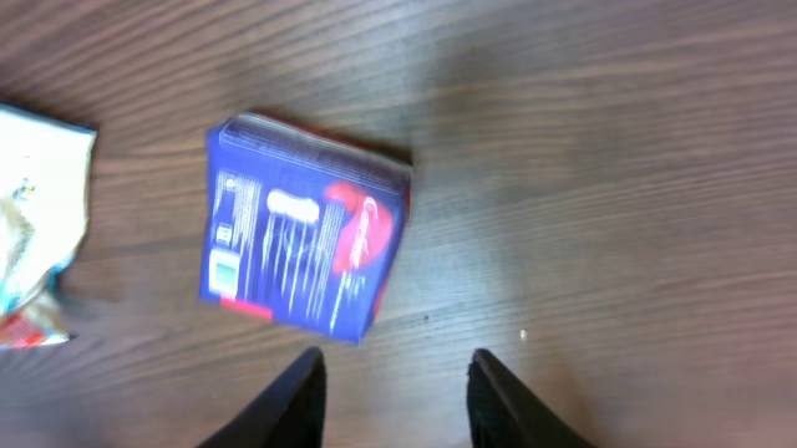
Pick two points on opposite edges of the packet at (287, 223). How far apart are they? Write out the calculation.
Actual size ≈ 11.2 cm
Opposite edges: (208, 201), (393, 253)
Size in the image = √((393 - 208)² + (253 - 201)²) = 192 px
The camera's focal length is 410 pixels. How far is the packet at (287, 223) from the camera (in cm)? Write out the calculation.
Depth = focal length × actual size / size in the image = 410 × 11.2 / 192 = 23.9 cm
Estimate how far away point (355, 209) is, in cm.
22.3
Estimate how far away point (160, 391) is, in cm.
40.8
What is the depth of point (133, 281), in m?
0.35
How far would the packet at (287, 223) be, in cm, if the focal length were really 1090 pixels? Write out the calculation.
Depth = focal length × actual size / size in the image = 1090 × 11.2 / 192 = 63.6 cm
